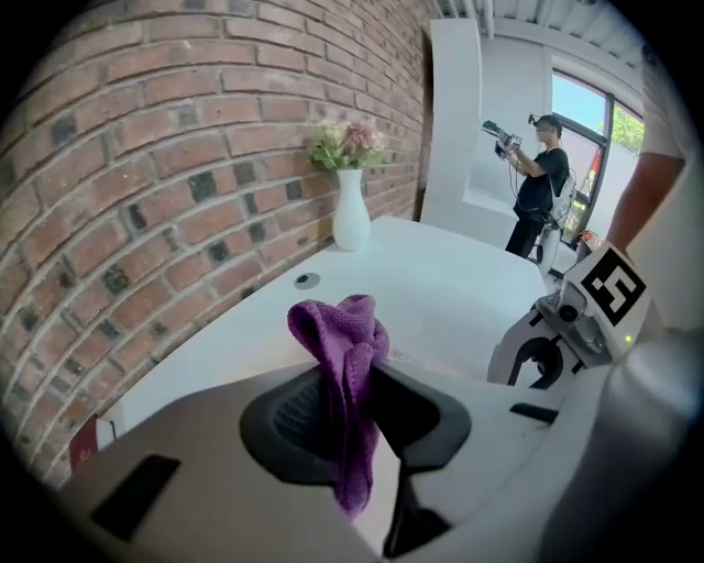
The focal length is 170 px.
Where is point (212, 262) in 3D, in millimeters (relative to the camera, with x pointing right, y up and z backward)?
(-257, 33, -258)

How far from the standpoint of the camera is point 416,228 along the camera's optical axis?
569mm

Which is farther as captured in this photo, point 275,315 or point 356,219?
point 356,219

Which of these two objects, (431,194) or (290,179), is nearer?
(290,179)

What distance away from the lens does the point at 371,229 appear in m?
0.566

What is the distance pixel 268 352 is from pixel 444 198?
1.229 m

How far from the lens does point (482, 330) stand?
0.249m

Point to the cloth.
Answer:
[338, 330]

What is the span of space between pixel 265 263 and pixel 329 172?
0.959ft

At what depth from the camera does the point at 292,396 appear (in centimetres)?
6.2

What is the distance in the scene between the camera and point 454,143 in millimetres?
731

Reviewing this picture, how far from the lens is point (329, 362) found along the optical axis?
0.267 feet

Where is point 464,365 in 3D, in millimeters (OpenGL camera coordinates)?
(170, -129, -207)

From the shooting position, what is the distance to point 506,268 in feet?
1.240

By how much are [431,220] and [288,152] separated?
3.553 ft

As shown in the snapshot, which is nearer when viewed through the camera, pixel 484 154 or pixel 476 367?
pixel 476 367

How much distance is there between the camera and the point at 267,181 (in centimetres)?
28.8

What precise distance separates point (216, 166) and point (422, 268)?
1.536 ft
